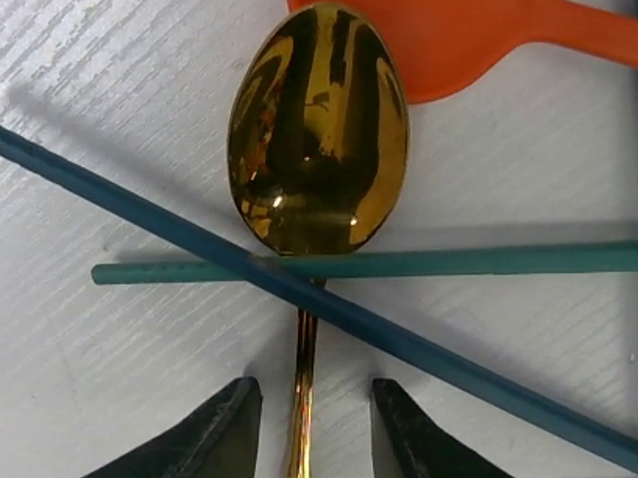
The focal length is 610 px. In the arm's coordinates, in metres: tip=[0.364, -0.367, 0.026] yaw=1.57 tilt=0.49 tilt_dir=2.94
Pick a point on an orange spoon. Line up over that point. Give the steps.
Orange spoon: pixel (453, 2)
Spot straight below the gripper: (314, 390)
Gap right in the image ≈ 0.024 m
Gap up in the image ≈ 0.083 m
Image right, in the arm's axes = (cos(yaw), sin(yaw)) = (cos(1.57), sin(1.57)) = (0.001, 1.000)
Image up, in the arm's axes = (-sin(yaw), cos(yaw)) = (-1.000, 0.001)
Move = gap right × image right + gap up × image up = 0.024 × (0.001, 1.000) + 0.083 × (-1.000, 0.001) = (-0.083, 0.024) m
New position = tip + move = (0.364, -0.367) + (-0.083, 0.024) = (0.281, -0.343) m
Distance to move = √((-0.083)² + 0.024²) = 0.086 m
Lined up before moving (within 0.02 m)? 0.086 ≥ 0.02, so no
